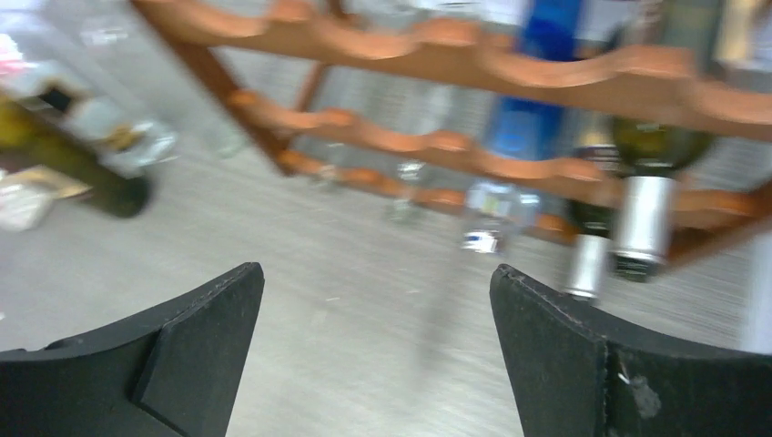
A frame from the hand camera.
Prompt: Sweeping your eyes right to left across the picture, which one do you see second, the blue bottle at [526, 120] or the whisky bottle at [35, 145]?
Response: the whisky bottle

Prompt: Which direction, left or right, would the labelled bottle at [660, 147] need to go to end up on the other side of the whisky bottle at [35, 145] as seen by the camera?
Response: left

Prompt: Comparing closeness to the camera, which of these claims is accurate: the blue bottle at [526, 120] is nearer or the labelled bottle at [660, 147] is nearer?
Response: the labelled bottle is nearer

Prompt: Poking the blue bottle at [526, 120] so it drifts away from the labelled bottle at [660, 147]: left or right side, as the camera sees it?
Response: right

